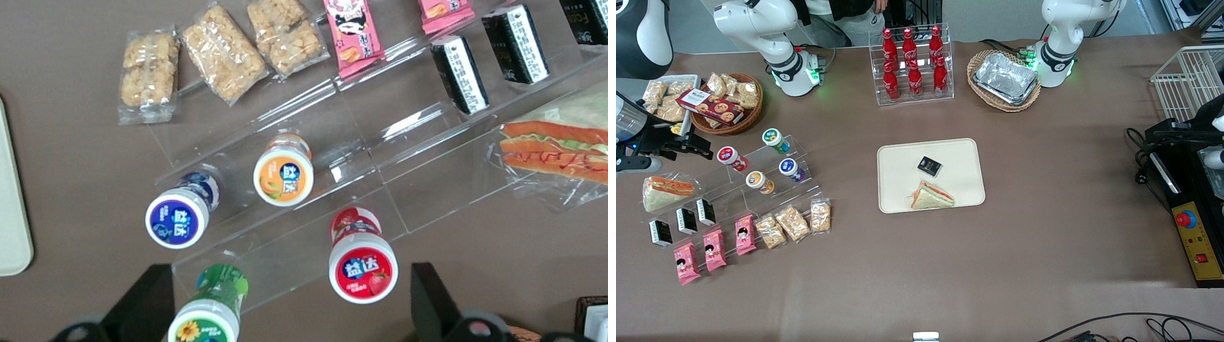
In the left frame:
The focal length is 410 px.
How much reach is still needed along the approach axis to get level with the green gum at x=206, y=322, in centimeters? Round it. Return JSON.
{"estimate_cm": 15}
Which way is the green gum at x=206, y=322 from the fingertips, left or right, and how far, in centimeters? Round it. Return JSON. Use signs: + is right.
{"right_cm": -8}
